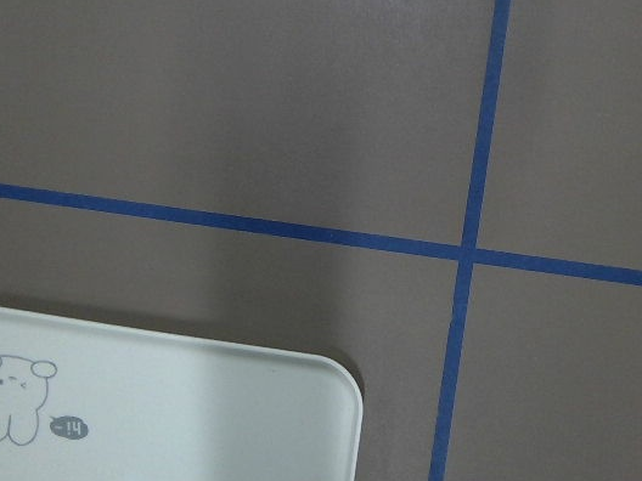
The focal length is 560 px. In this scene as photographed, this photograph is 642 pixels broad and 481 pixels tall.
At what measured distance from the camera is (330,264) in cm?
38.7

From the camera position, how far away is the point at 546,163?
0.371 meters

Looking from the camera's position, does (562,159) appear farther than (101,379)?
No

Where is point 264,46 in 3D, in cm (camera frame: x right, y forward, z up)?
(-3.9, 38.6, 13.5)

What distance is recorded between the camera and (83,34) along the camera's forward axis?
15.68 inches

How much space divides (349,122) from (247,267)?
4.85 inches

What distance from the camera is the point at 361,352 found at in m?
0.386

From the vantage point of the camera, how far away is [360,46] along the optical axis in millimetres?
380

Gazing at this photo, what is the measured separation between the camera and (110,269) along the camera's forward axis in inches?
15.81

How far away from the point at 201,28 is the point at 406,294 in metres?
0.234

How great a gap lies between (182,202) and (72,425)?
0.177 meters

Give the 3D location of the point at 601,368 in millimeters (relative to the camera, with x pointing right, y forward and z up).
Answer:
(186, 372, -85)

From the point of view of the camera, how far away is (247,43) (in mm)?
387

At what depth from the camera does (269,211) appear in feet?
1.278

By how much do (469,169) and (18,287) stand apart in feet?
1.082

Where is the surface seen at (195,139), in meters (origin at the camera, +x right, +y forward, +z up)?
(-0.088, 0.393, 0.071)

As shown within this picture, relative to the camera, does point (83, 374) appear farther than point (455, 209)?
Yes

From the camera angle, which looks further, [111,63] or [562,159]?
[111,63]

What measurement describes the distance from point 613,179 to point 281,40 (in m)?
0.243

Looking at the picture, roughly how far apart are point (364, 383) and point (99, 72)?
0.287m

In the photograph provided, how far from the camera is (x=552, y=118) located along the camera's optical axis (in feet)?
1.211
